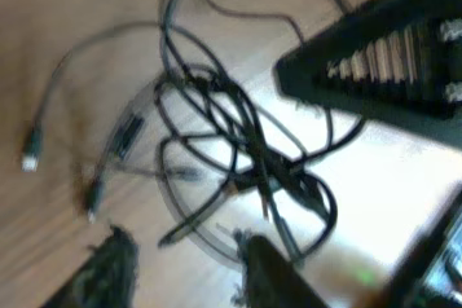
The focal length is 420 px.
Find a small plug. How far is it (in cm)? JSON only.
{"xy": [31, 152], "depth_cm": 28.7}
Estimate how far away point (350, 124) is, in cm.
45.8
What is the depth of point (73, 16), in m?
0.302
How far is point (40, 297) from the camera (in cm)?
29.3
